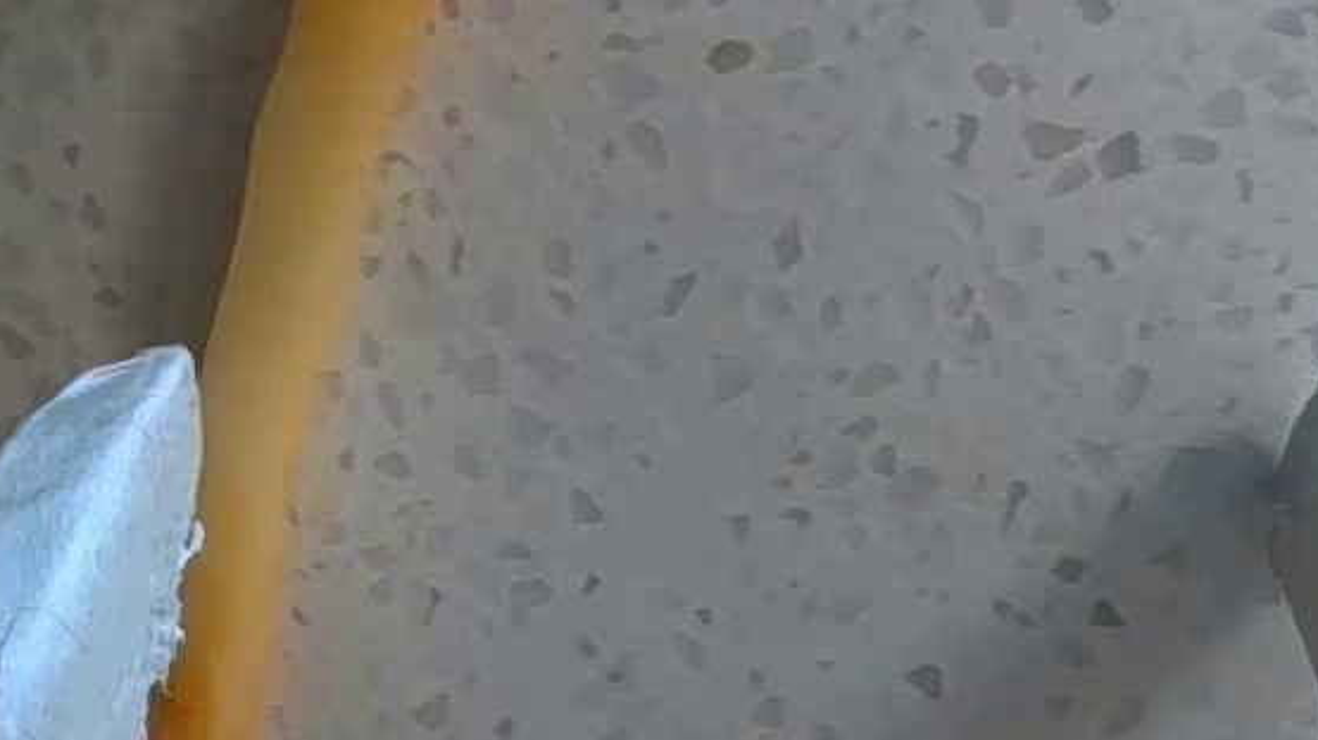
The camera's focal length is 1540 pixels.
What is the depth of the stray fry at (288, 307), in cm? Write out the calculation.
True size: about 1.1 cm
Endpoints: (219, 291), (346, 322)
Apparent size = sqrt((346 - 219)^2 + (322 - 291)^2) = 131 px
Distance from the camera = focal length * true size / apparent size = 1540 * 1.1 / 131 = 12.9 cm
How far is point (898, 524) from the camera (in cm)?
13.2
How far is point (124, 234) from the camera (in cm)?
13.3
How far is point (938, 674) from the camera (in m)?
0.14
